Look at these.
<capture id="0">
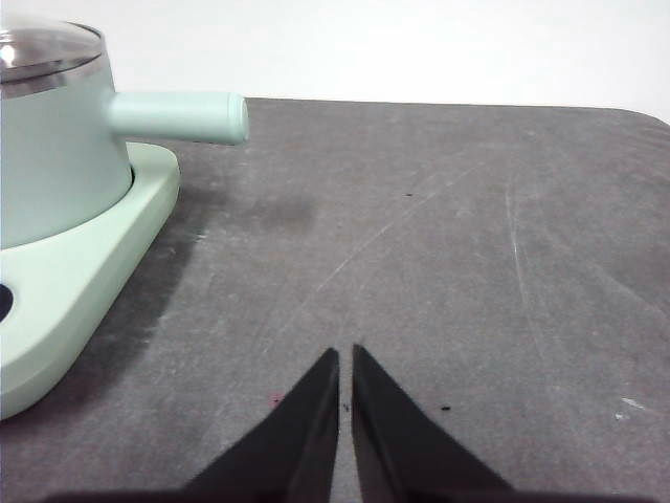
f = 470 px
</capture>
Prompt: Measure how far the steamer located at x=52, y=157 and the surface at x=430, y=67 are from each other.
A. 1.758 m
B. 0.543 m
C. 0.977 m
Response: B. 0.543 m

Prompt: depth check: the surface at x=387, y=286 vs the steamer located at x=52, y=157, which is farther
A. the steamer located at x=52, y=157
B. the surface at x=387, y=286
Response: B. the surface at x=387, y=286

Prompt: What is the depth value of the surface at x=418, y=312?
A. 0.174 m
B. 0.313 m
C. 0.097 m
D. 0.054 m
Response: B. 0.313 m

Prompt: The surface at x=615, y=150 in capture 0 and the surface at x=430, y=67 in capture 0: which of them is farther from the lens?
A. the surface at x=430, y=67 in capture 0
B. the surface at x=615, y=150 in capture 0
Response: A. the surface at x=430, y=67 in capture 0

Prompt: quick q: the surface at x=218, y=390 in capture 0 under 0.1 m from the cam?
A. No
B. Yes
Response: A. No

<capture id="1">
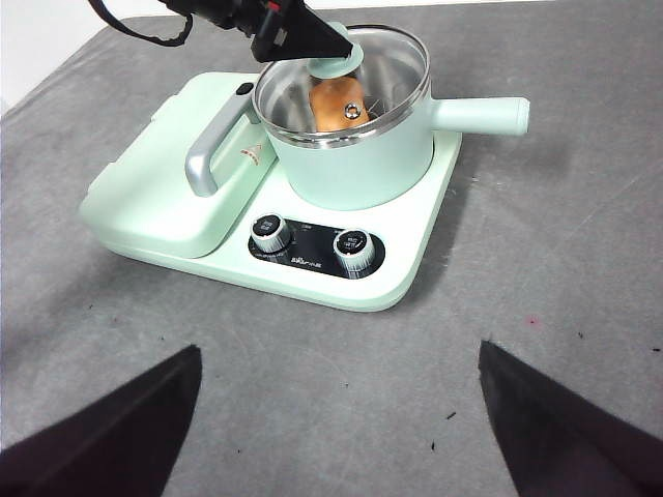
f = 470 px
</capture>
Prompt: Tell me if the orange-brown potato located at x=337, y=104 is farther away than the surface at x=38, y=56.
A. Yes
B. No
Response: B. No

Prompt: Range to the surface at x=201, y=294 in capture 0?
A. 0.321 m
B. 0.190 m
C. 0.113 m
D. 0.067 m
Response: A. 0.321 m

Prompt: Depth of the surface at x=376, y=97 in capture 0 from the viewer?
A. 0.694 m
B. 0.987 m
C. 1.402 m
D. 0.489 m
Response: A. 0.694 m

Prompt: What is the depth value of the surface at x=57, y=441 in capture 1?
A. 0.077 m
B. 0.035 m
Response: A. 0.077 m

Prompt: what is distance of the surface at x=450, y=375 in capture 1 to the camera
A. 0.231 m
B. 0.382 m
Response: B. 0.382 m

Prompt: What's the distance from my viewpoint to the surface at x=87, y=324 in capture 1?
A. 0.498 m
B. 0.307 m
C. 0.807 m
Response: A. 0.498 m

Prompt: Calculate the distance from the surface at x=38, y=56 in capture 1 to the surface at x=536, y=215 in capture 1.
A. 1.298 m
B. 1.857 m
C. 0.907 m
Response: A. 1.298 m

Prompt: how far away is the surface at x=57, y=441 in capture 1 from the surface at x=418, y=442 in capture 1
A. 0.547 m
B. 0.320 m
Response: B. 0.320 m

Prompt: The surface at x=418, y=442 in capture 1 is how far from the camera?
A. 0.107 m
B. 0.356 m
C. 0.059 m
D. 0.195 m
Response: B. 0.356 m

